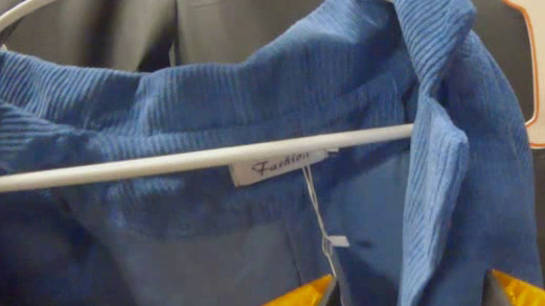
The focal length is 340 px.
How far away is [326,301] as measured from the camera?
0.121 meters

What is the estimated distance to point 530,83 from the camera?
362mm

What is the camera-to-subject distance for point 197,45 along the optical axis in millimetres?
747

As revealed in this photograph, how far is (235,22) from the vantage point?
0.674 m

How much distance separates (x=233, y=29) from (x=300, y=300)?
0.671 meters

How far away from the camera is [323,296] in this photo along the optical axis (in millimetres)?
125

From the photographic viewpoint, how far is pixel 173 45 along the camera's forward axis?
0.771m

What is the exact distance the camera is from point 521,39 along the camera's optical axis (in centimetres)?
35.3

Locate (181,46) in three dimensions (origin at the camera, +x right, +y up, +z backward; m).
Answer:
(-0.245, 0.282, -0.774)

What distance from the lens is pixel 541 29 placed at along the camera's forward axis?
326mm

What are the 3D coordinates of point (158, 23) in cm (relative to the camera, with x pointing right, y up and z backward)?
(-30.1, 32.8, -71.6)

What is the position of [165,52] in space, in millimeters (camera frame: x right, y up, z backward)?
(-277, 258, -753)

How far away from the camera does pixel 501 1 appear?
35.5cm
